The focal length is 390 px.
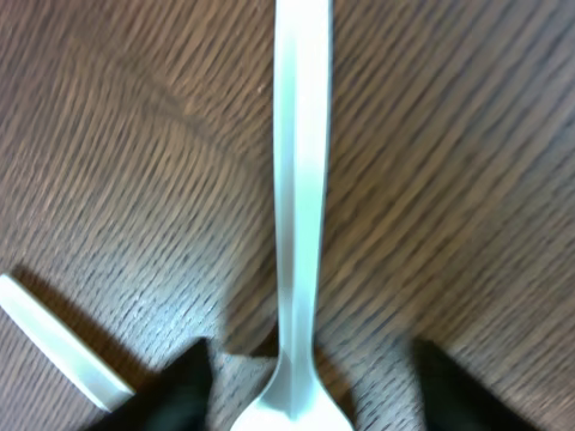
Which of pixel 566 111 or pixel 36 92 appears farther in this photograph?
pixel 36 92

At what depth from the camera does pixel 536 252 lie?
8.4 cm

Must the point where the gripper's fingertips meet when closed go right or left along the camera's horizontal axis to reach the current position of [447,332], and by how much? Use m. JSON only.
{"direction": "right", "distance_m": 0.033}

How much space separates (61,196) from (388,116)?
0.275ft

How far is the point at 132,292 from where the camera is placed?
4.17 inches

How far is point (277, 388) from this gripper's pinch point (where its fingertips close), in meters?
0.013

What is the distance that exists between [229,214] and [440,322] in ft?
0.189

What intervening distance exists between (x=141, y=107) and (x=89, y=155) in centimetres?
1.9

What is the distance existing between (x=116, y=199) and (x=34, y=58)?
3.8cm

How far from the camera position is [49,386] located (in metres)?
0.119

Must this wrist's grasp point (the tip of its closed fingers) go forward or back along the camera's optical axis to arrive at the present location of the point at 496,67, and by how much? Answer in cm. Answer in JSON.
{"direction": "back", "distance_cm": 1.8}

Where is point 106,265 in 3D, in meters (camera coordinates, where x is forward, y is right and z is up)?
(0.106, -0.047, -0.013)

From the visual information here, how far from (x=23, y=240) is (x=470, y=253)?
11.5 cm

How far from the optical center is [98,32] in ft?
0.299

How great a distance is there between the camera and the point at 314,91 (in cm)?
8.4

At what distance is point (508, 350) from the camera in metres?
0.091

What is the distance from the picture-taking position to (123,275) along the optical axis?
10.5 centimetres

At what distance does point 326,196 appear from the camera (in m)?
0.090

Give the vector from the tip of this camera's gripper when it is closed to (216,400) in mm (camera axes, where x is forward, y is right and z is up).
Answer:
(15, -26, -17)

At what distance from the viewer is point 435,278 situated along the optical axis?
0.295 ft

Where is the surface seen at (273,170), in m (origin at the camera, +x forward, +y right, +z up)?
(0.091, -0.003, 0.010)

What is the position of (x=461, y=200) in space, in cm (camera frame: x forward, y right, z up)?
(8.4, 3.9, 0.3)

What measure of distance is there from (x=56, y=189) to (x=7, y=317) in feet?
0.142
